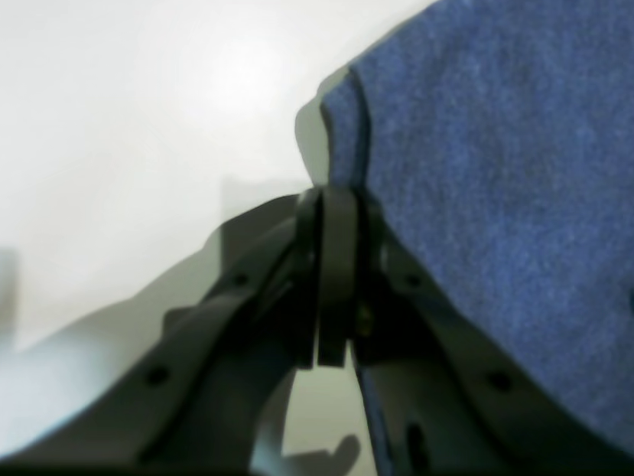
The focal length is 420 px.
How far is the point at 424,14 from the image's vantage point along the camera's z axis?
12.7 centimetres

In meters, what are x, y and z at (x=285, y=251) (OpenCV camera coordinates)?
(-0.007, 0.003, 0.093)

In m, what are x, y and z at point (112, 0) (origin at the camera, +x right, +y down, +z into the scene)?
(-0.049, -0.057, 0.102)

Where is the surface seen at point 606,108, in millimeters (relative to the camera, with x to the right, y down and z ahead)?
(112, -50, 154)

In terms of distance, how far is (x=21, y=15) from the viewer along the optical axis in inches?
3.84

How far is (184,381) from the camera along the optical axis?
0.204ft

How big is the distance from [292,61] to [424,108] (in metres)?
0.042

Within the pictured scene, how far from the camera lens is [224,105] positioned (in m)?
0.116

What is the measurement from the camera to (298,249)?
0.305ft

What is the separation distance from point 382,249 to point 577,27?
0.413ft

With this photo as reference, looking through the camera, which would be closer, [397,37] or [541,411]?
[541,411]

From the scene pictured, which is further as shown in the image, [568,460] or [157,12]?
[157,12]

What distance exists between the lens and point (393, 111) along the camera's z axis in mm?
123

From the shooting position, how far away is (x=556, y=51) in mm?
145

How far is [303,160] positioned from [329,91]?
2.1 centimetres

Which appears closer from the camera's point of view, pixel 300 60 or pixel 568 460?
pixel 568 460

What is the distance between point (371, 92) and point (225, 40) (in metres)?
0.043

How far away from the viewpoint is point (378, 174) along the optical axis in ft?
0.405

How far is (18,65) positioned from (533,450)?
127 millimetres

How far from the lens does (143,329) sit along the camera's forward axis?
4.76 inches

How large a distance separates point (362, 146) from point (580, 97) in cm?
9.2
